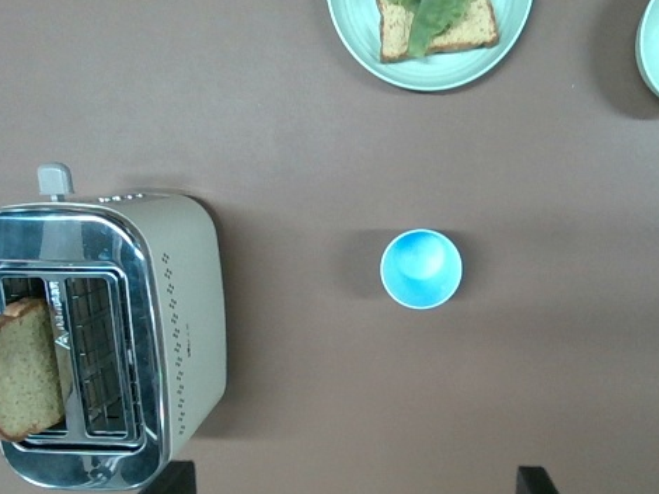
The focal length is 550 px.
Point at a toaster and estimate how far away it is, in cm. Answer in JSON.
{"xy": [124, 268], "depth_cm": 42.9}
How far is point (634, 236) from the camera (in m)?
0.586
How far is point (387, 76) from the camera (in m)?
0.538
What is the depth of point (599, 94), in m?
0.554
